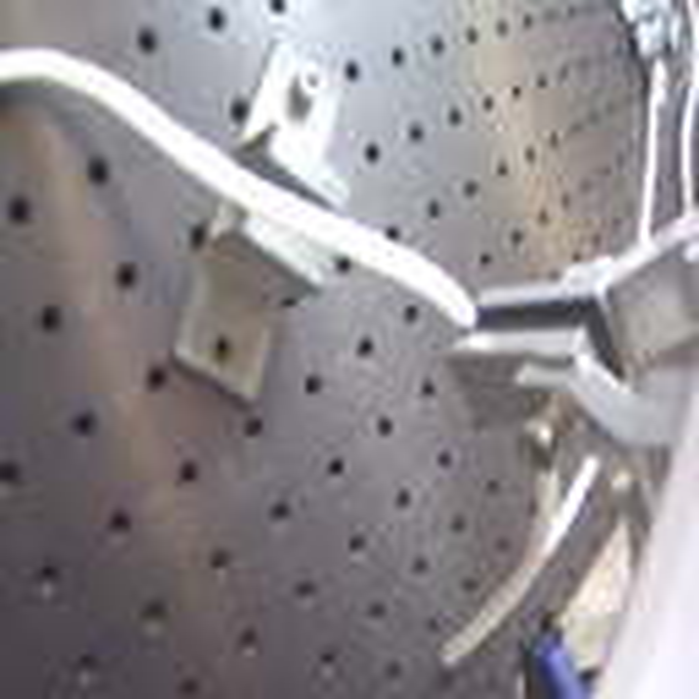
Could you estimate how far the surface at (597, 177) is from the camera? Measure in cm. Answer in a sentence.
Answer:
Relative to the camera, the surface at (597, 177) sits at a depth of 30.9 centimetres.
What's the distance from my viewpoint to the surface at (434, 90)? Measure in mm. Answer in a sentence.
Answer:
The surface at (434, 90) is at a depth of 228 millimetres.
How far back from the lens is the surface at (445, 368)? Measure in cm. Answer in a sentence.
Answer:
The surface at (445, 368) sits 23.2 centimetres from the camera.
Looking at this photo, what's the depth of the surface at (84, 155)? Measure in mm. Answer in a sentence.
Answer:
The range from the camera to the surface at (84, 155) is 147 millimetres.
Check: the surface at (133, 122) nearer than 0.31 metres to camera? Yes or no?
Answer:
yes
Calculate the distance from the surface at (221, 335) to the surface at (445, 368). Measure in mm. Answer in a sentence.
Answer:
The direct distance between the surface at (221, 335) and the surface at (445, 368) works out to 99 millimetres.
